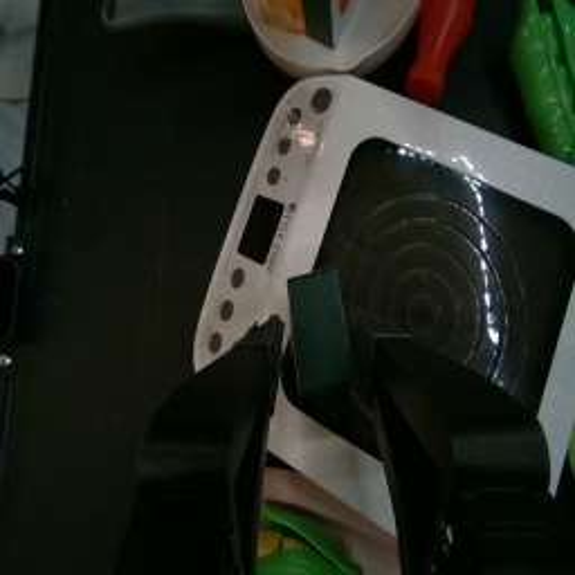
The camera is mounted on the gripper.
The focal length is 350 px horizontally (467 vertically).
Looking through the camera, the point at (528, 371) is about 15.8 cm away.
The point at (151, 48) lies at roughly 23.9 cm from the camera.
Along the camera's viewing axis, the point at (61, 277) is 22.6 cm out.
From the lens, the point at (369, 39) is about 19.7 cm away.
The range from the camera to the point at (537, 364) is 15.8 cm.
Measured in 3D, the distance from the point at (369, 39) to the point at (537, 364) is 15.2 cm.
